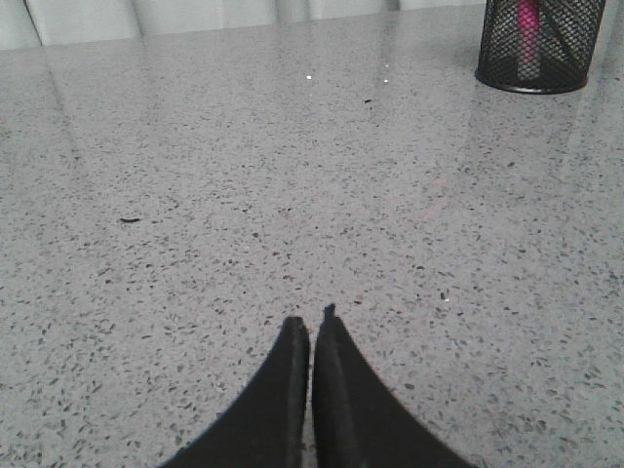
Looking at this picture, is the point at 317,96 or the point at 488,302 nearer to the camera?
the point at 488,302

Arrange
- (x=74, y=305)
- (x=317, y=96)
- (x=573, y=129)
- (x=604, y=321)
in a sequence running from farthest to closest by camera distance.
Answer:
(x=317, y=96) → (x=573, y=129) → (x=74, y=305) → (x=604, y=321)

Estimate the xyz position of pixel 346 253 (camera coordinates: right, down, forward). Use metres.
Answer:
(0.015, 0.017, 0.214)

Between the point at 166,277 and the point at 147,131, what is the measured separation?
0.527 ft

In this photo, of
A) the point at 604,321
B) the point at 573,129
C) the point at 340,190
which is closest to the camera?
the point at 604,321

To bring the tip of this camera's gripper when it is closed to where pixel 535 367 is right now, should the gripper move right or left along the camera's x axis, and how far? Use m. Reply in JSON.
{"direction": "right", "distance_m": 0.074}

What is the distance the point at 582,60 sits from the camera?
329mm

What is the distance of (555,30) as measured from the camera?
0.32 meters

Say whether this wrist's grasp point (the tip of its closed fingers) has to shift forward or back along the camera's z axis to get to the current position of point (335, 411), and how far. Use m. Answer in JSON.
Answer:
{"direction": "back", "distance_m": 0.041}

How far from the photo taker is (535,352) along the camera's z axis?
0.542ft

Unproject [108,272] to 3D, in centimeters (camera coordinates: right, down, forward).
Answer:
(-8.9, 2.5, 21.1)

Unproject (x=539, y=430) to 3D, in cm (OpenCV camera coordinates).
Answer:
(6.7, 6.3, 14.3)

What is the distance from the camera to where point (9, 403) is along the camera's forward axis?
160 mm

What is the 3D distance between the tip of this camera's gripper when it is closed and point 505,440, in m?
0.07

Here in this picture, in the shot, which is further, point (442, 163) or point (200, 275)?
point (442, 163)

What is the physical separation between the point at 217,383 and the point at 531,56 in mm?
300

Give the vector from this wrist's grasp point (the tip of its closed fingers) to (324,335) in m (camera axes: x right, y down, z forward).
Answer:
(0.003, -0.008, -0.016)

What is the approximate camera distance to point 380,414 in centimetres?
7.4

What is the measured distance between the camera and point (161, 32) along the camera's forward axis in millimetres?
567

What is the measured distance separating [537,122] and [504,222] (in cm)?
11.8

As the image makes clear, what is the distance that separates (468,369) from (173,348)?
0.10m

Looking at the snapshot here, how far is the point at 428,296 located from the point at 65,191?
0.677ft

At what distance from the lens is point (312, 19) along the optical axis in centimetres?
58.2

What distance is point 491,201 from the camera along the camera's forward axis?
24.1 cm

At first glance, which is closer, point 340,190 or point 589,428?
point 589,428

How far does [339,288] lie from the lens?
19.6cm

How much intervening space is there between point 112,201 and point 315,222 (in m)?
0.11
